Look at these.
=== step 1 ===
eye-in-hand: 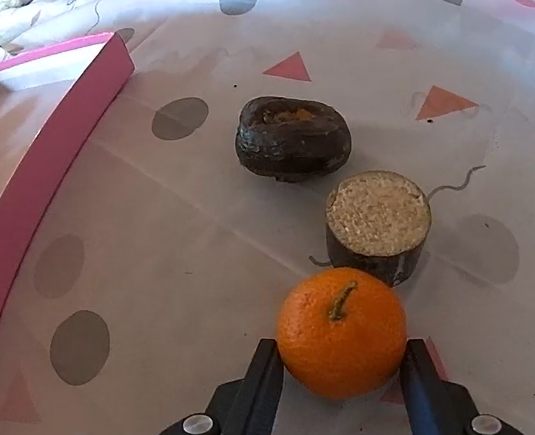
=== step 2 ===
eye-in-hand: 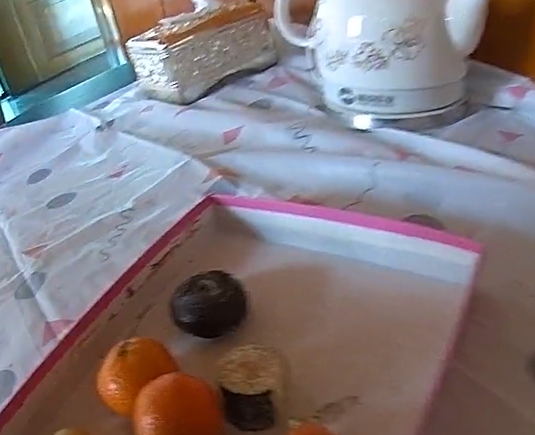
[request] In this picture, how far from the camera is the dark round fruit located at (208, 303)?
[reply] Around 25.6 centimetres
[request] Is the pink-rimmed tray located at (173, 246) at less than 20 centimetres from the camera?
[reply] No
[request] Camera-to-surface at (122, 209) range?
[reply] Around 42.5 centimetres
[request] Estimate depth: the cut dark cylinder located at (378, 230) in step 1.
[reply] Around 12.0 centimetres
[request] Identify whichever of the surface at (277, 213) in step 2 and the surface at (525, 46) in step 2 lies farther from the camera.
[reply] The surface at (525, 46) in step 2
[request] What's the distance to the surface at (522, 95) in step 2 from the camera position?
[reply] Around 44.7 centimetres
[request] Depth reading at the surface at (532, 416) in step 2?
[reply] Around 19.3 centimetres
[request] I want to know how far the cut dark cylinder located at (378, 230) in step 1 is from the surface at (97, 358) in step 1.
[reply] Around 11.6 centimetres
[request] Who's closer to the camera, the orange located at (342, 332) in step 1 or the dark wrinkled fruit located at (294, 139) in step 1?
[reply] The orange
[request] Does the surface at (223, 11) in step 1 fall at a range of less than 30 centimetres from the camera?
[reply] Yes
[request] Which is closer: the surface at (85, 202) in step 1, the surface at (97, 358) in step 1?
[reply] The surface at (97, 358) in step 1
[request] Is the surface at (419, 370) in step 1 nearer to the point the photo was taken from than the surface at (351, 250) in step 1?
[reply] Yes
